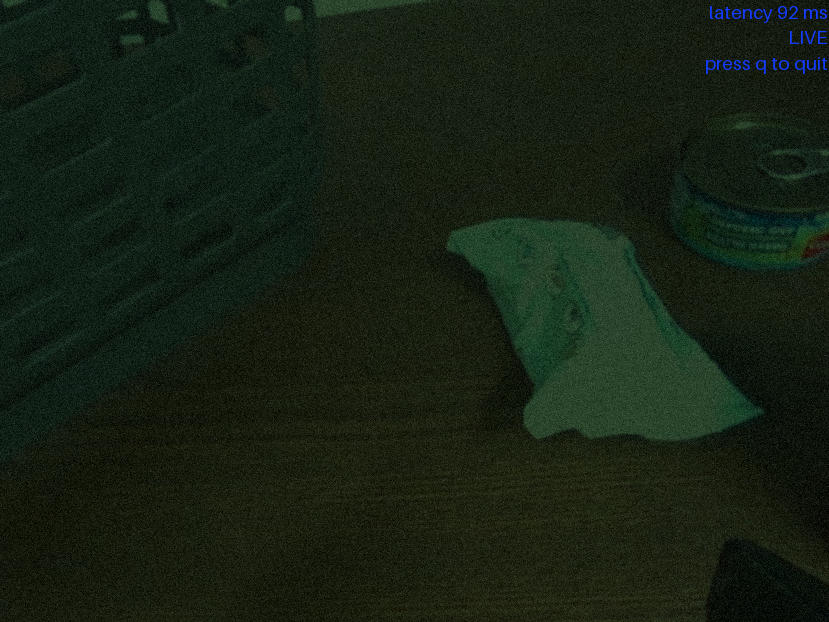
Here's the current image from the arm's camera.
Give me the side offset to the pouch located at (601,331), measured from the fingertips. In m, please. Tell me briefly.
Best guess: 0.085 m right.

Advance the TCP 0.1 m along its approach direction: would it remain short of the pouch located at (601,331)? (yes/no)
yes

